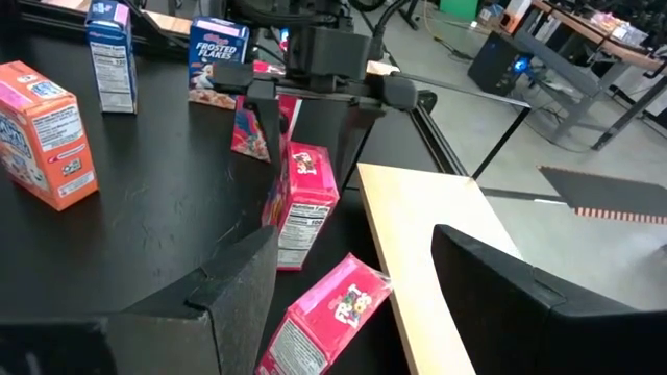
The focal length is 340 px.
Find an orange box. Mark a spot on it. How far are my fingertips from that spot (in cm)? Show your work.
Where the fingertips would meet: pixel (364, 243), depth: about 10.9 cm
Orange box: pixel (45, 150), depth: about 29.1 cm
Ahead = object depth - fingertip depth = 29.1 - 10.9 = 18.2 cm
Right of the fingertips: about -25.8 cm
Down from the fingertips: about -4.9 cm
Distance = sqrt(ahead^2 + right^2 + down^2) = sqrt(18.2^2 + (-25.8)^2 + (-4.9)^2) = 32.0 cm
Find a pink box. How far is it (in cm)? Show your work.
Position in the image: (327, 316)
Opposite edges: (294, 303), (345, 345)
Size in pixels = sqrt((345 - 294)^2 + (345 - 303)^2) = 66 px
Actual size: about 4.1 cm
Distance from the camera = focal length * actual size / size in pixels = 340 * 4.1 / 66 = 21.1 cm
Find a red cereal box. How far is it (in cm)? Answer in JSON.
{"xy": [248, 144], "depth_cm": 46.7}
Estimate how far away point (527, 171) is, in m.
2.53
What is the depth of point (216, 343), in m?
0.06
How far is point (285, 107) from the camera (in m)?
0.42
